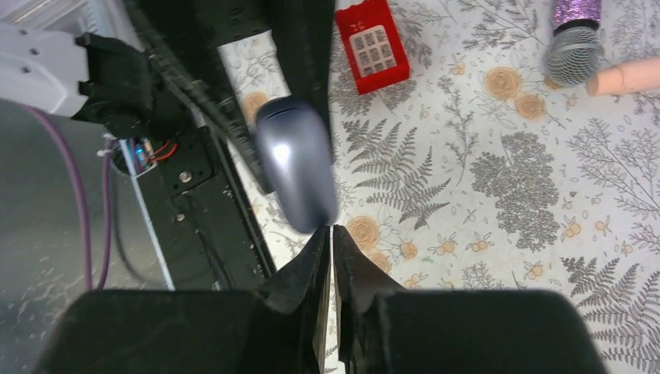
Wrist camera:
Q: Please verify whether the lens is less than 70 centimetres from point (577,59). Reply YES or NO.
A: YES
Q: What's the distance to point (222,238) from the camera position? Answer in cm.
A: It's about 42.9 centimetres away.
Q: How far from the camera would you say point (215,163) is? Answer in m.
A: Somewhere near 0.443 metres.
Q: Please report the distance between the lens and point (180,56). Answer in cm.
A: That's 11.2 centimetres.
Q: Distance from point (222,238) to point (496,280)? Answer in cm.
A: My estimate is 32.8 centimetres.
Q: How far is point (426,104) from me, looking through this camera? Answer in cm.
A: About 40.1 centimetres from the camera.
